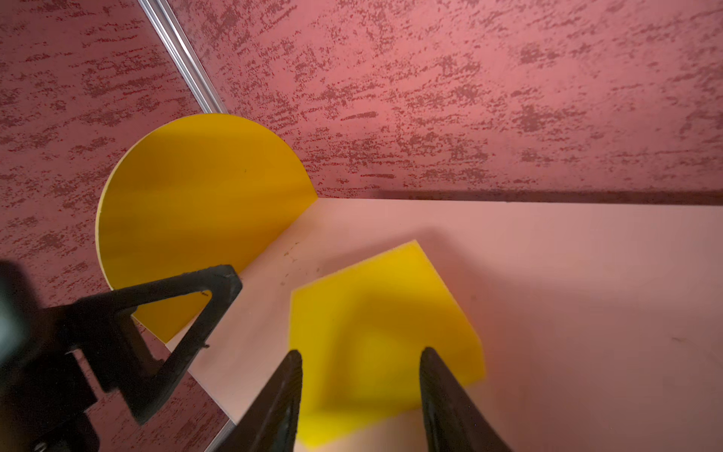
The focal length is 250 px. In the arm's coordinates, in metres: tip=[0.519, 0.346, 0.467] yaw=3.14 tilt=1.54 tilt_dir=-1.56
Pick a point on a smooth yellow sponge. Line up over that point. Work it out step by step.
Smooth yellow sponge: at (382, 309)
Spot straight below the gripper: (368, 391)
Error right in the image ≈ 0.011 m
Error up in the image ≈ 0.031 m
Image right, in the arm's axes = (cos(yaw), sin(yaw)) = (cos(3.14), sin(3.14)) = (-1.000, 0.002)
Image up, in the arm's axes = (-sin(yaw), cos(yaw)) = (-0.002, -1.000)
Move = error right × image right + error up × image up = 0.011 × (-1.000, 0.002) + 0.031 × (-0.002, -1.000) = (-0.011, -0.031) m
Target = tip + move = (0.519, 0.346) + (-0.011, -0.031) = (0.508, 0.315) m
Length of the move = √((-0.011)² + (-0.031)²) = 0.033 m
Lined up before the move (within 0.02 m)? 0.033 ≥ 0.02, so no
